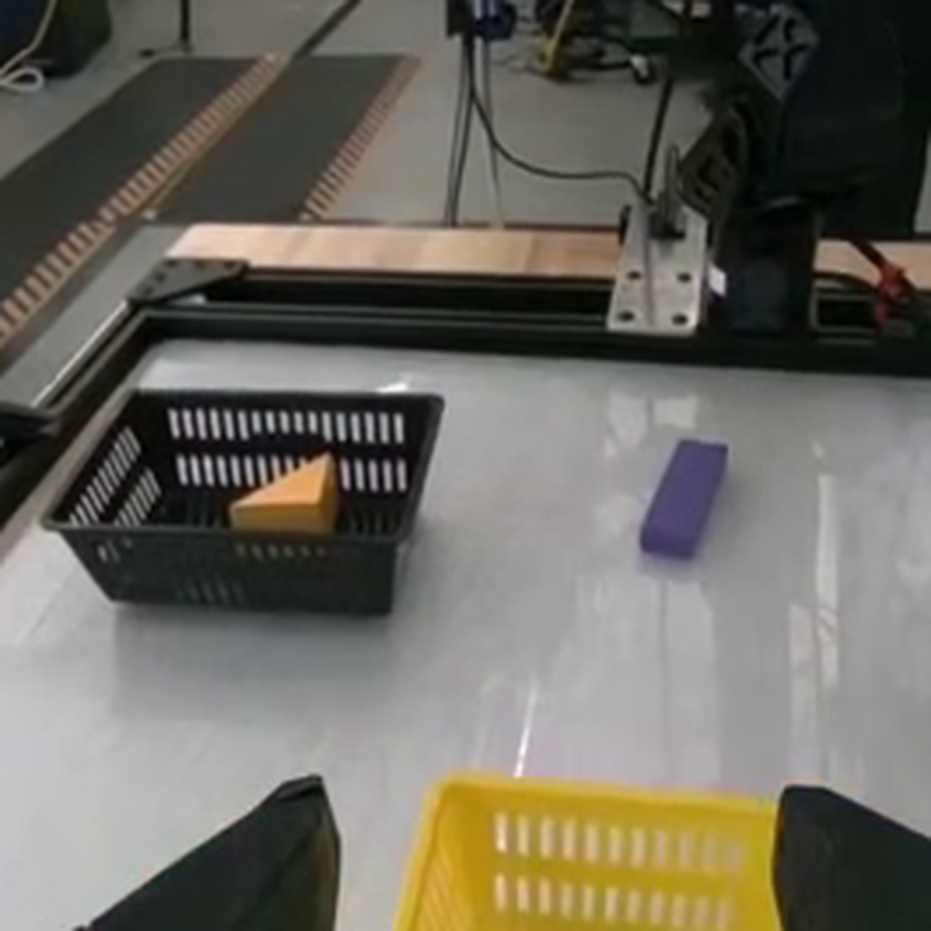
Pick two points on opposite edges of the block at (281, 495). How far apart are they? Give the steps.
True span ≈ 4.4 cm
Edge pixels: (246, 495), (337, 495)
Span in pixels = 337 - 246 = 91 px
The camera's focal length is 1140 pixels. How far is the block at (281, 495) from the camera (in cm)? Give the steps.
Depth = focal length × true span / span in pixels = 1140 × 4.4 / 91 = 55.1 cm
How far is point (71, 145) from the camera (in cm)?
392.9
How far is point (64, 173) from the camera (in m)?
3.727
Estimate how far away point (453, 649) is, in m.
0.511
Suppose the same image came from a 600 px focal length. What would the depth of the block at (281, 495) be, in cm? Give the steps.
Depth = focal length × true span / span in pixels = 600 × 4.4 / 91 = 29.0 cm
